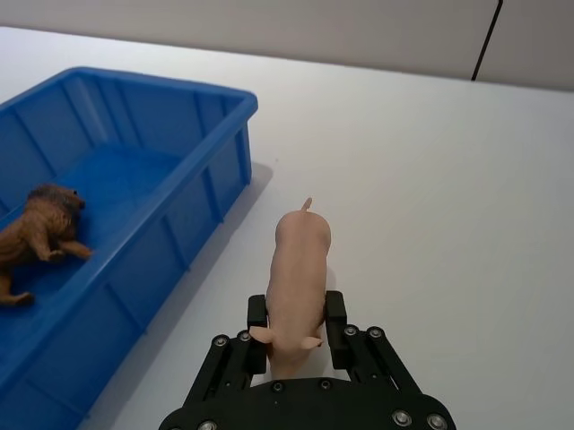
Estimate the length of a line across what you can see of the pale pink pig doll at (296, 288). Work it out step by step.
Real size ~ 2.7 cm
Endpoints: (268, 286), (324, 291)
Size in pixels = sqrt((324 - 268)**2 + (291 - 286)**2) = 56 px
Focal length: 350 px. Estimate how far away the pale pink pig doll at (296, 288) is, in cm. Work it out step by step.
Distance = focal length * real size / size in pixels = 350 * 2.7 / 56 = 16.9 cm
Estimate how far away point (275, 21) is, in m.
0.46
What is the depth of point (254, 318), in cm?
15.9
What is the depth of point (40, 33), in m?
0.56
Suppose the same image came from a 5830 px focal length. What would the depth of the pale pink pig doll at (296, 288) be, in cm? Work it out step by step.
Distance = focal length * real size / size in pixels = 5830 * 2.7 / 56 = 281.1 cm
